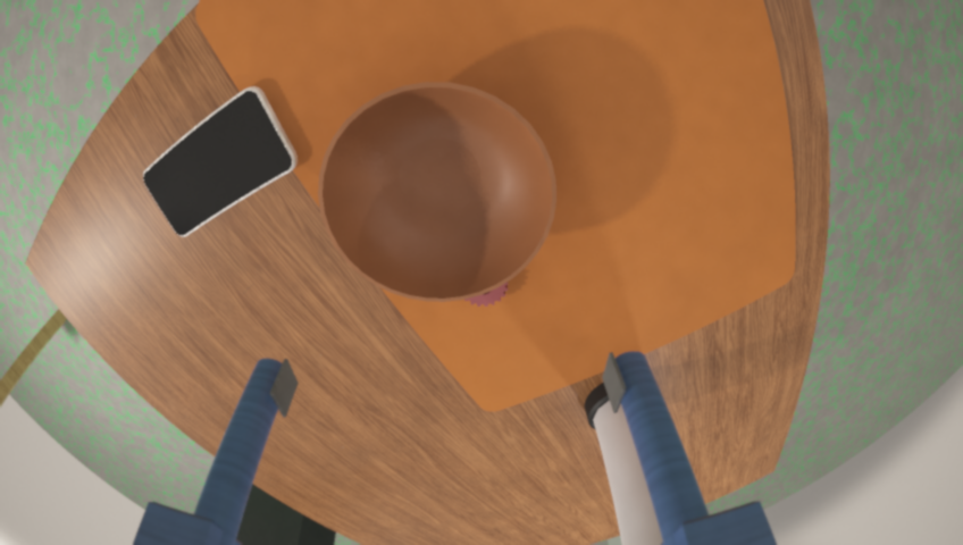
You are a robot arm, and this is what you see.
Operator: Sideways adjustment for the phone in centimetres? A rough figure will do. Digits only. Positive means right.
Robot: -18
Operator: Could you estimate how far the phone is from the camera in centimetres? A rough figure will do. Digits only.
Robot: 26
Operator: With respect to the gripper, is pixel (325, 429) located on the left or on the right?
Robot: left
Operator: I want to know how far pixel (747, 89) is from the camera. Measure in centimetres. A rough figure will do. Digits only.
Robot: 25
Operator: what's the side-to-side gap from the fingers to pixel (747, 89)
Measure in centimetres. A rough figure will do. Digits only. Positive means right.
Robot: 23
